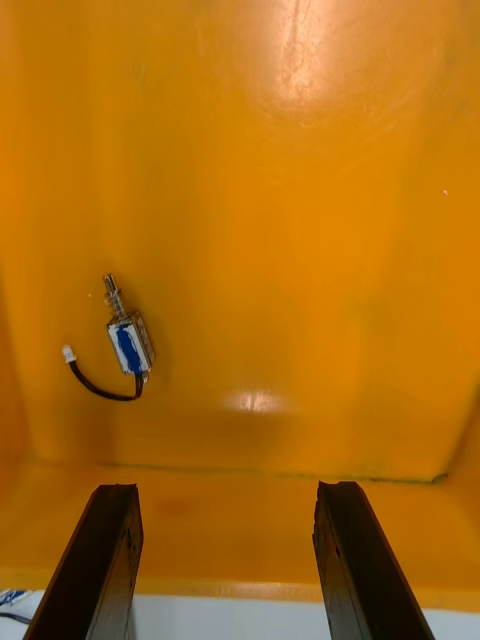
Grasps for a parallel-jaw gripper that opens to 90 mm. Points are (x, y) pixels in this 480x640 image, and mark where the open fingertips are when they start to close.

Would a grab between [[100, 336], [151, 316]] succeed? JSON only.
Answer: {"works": true}

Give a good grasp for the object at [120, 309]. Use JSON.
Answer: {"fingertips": [[91, 328], [162, 315]]}

